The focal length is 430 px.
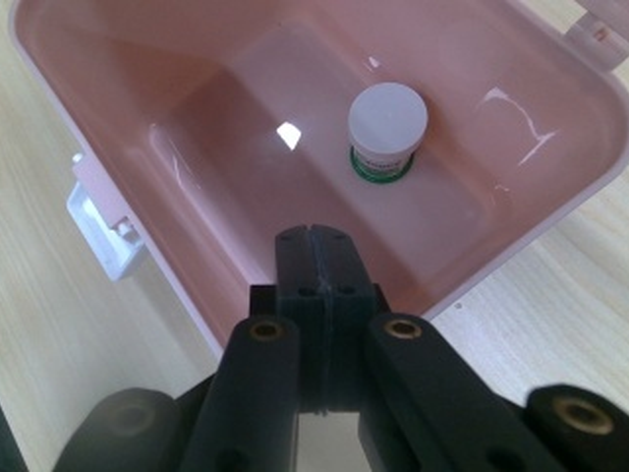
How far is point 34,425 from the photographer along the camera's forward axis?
0.869 feet

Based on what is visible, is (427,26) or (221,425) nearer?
(221,425)

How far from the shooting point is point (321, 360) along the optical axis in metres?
0.084

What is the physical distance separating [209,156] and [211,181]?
0.061 feet

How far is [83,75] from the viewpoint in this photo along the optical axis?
0.736ft

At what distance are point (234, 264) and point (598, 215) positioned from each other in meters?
0.216

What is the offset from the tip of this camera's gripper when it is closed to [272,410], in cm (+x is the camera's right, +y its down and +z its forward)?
(-0.3, 1.7, -5.6)

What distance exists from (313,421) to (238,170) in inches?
6.49

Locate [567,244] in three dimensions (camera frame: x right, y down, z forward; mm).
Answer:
(144, 5, 259)

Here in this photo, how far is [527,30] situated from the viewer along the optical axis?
0.599 feet

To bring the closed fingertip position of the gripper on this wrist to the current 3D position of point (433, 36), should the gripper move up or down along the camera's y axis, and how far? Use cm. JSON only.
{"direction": "up", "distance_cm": 11.0}

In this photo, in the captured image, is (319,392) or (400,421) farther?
(319,392)

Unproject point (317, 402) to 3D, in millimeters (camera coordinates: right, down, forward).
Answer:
(0, 33, 84)

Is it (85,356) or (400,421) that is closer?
(400,421)

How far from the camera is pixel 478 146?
25.2 centimetres

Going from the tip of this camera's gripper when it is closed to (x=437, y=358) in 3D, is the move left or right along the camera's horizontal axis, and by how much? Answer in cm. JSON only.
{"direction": "right", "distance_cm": 2.1}

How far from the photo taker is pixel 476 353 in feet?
0.829

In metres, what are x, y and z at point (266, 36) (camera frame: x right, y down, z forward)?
(-0.035, -0.143, 0.302)

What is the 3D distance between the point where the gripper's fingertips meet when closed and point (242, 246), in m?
0.167

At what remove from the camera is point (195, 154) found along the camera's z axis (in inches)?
11.37

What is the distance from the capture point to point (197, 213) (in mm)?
280

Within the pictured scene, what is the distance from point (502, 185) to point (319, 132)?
0.115m

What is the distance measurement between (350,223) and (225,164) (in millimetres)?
94

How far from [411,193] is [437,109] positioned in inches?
2.03

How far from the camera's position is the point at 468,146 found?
0.258 metres

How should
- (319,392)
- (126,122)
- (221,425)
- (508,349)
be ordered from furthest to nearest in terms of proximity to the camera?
(126,122) → (508,349) → (319,392) → (221,425)

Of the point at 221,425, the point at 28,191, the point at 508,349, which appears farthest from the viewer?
the point at 28,191
